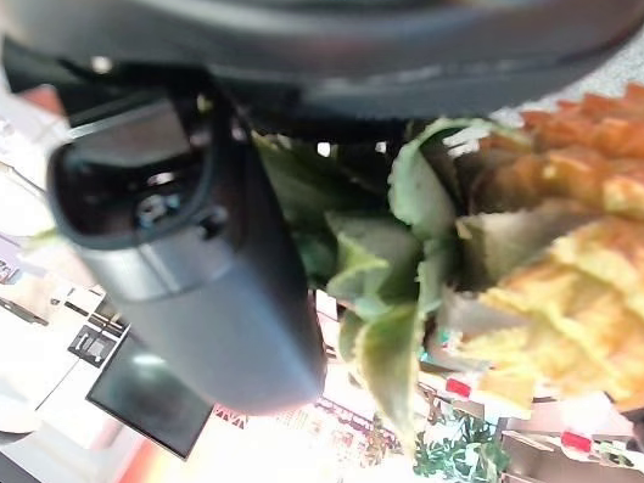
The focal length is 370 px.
- What's the depth to the point at (536, 132)? Reply in plain English.
- 9.2 cm.
- What distance is the point at (354, 212) from the camera at? Reply in plain English.
- Somewhere near 8.9 cm.
- How far into the scene is the point at (567, 140), counting from the camera? Reply in plain English.
- That's 9.0 cm.
- Estimate how far from the lens the point at (403, 145) is. Reply in plain English.
- Close to 8.1 cm.
- How far is the point at (171, 340) away from the point at (403, 145)? Reply in plain English.
- Looks like 6.3 cm.
- What is the direct line distance between the point at (354, 212) and the point at (536, 132)? Reply in plain English.
- It's about 5.0 cm.
- The point at (515, 192) is how far from the camera? Reply in plain English.
- 8.7 cm, roughly.
